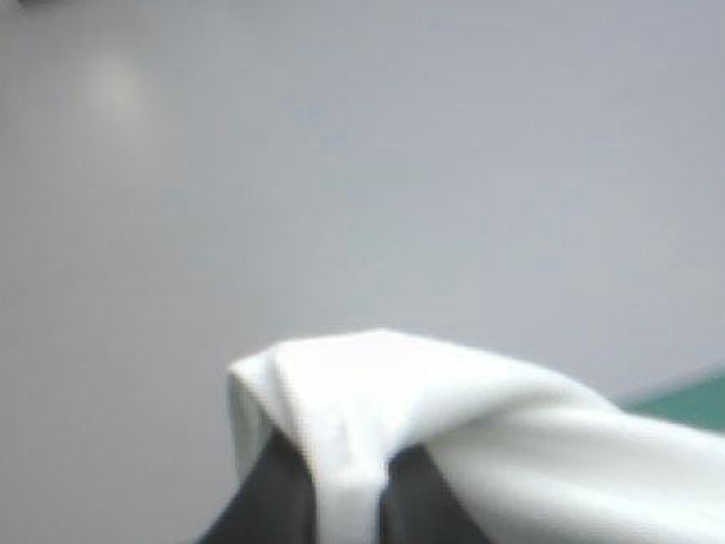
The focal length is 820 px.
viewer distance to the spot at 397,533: 0.084 meters
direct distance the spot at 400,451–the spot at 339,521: 0.013 meters
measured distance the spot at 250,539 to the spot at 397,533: 0.015 meters
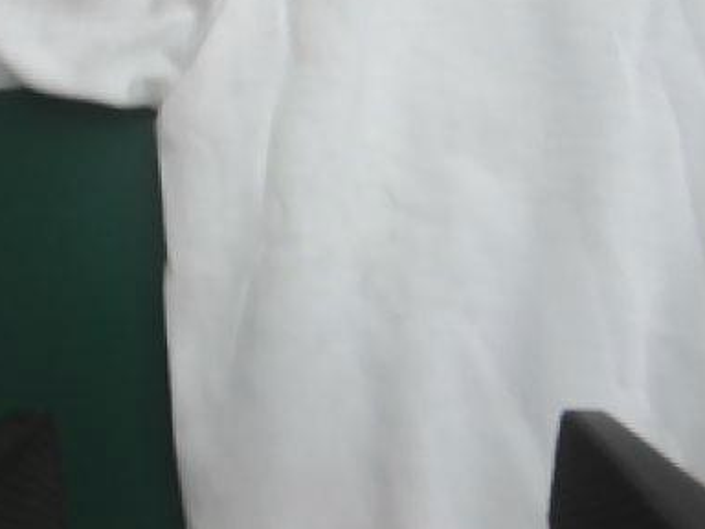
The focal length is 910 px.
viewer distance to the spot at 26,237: 0.193 meters
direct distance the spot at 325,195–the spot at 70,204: 0.056 meters
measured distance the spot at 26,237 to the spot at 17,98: 0.031 meters
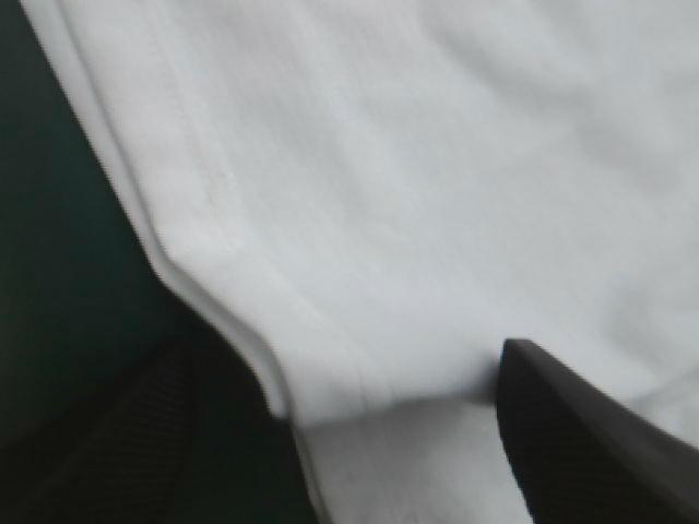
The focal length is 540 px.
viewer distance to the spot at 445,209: 0.136 meters
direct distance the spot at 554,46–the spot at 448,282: 0.069 meters
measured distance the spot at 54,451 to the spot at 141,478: 0.022 meters
